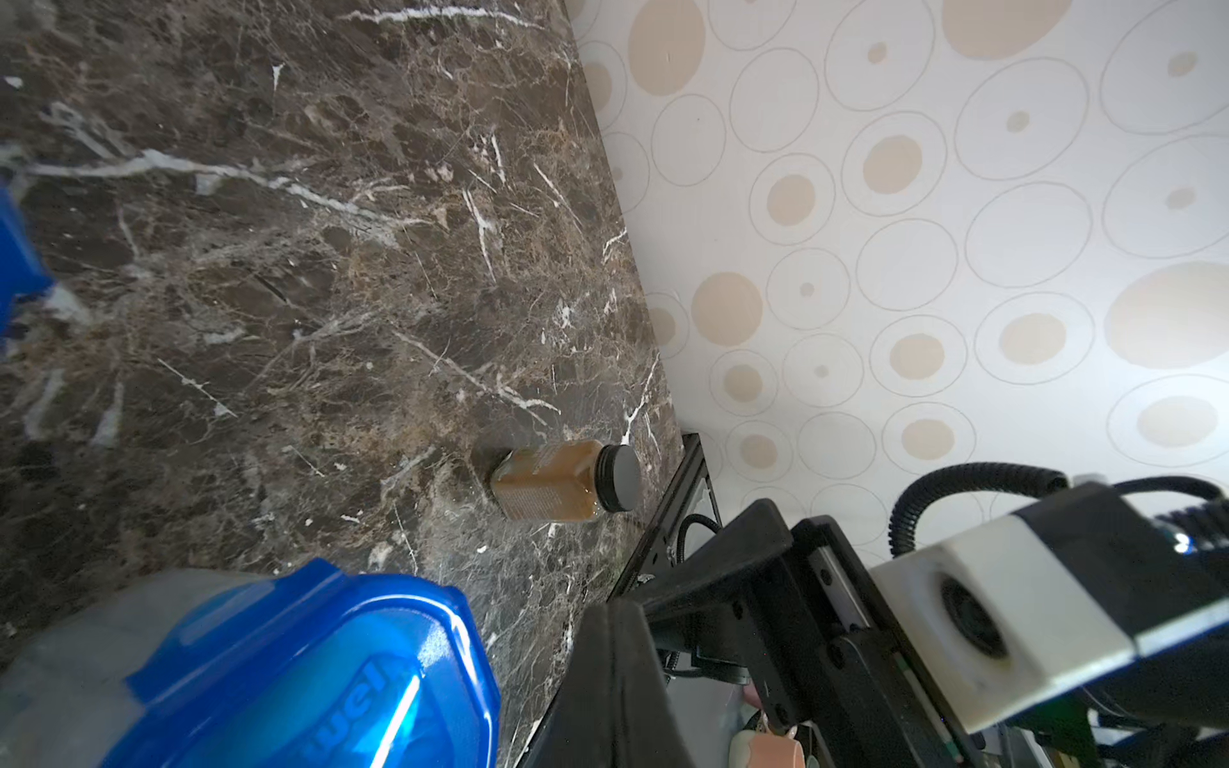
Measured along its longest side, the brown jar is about 11.0 cm.
